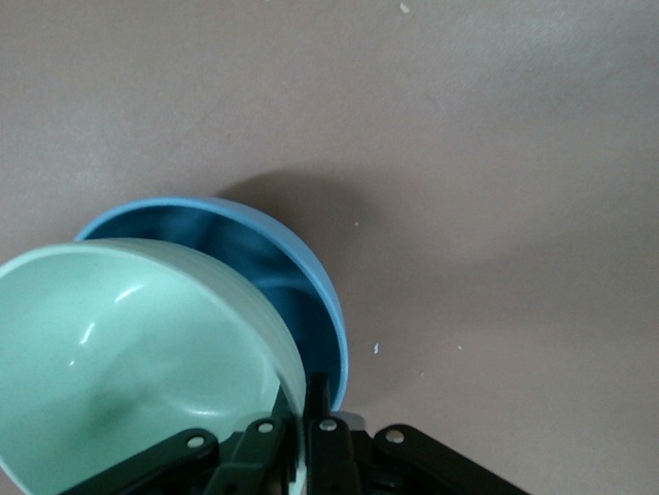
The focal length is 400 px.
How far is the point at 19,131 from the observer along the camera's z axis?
209 millimetres

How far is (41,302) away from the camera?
145 millimetres

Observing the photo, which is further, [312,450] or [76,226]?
[76,226]

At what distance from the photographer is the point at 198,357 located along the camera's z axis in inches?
6.89

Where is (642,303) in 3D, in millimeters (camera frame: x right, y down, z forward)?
(157, 28, 199)

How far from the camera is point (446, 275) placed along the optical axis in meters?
0.21

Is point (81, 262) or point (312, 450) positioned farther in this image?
point (81, 262)

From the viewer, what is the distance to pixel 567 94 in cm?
17.5

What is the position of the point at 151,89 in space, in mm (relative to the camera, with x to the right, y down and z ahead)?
(-89, -79, 194)

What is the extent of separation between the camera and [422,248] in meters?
0.20

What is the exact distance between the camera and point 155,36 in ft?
0.61

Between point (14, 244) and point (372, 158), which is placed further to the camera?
point (14, 244)

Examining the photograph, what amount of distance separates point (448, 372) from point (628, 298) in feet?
0.32

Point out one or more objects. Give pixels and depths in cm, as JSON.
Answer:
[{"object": "green bowl", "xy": [135, 352], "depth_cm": 17.3}, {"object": "blue bowl", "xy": [279, 279], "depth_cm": 19.5}]

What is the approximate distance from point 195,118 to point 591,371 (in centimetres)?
24.7

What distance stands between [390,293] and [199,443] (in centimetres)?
12.8

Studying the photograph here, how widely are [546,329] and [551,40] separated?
0.14 metres

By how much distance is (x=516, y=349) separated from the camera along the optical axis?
215 mm
